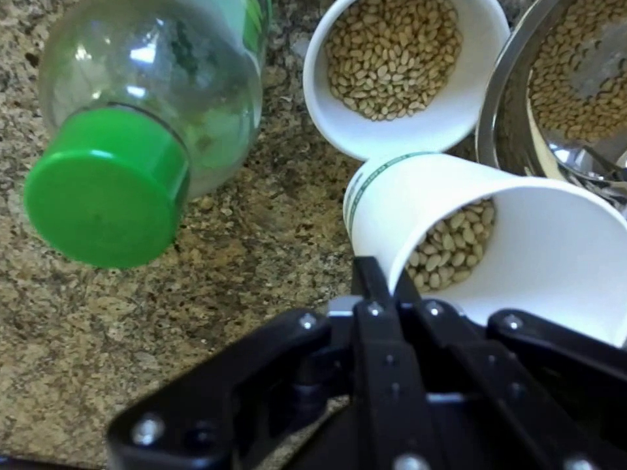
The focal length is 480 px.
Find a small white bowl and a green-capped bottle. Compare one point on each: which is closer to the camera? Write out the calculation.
Small white bowl: pixel (428, 131), depth ≈ 35.4 cm
Green-capped bottle: pixel (149, 82), depth ≈ 15.1 cm
Compare the depths: 15.1 < 35.4
Closer: green-capped bottle
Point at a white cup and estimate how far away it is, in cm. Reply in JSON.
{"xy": [559, 268], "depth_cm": 19.3}
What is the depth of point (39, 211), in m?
0.134
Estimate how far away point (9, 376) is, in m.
0.640
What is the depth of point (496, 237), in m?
0.221
